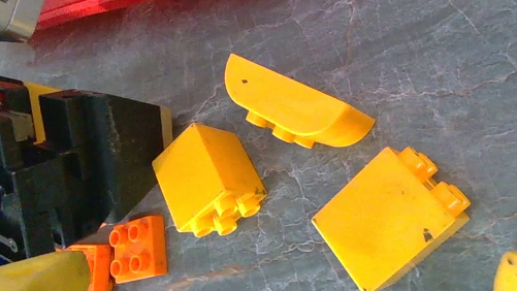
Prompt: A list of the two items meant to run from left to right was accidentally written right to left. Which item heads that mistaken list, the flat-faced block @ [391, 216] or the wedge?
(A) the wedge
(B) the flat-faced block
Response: B

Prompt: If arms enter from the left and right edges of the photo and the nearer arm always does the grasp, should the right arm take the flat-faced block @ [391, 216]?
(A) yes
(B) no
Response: A

